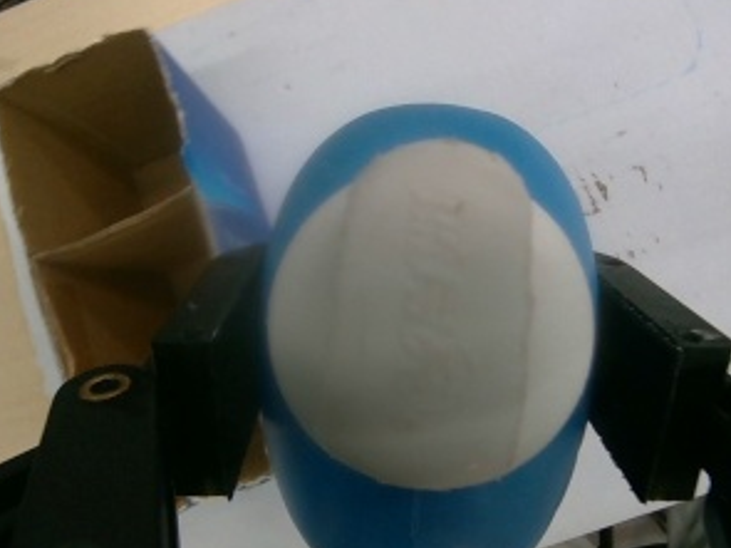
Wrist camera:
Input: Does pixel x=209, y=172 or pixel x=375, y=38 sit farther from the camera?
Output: Pixel x=375, y=38.
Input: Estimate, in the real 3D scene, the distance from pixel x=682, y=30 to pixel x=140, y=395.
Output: 49.6 centimeters.
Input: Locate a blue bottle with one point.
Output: x=427, y=340
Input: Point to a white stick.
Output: I don't see any white stick in this image.
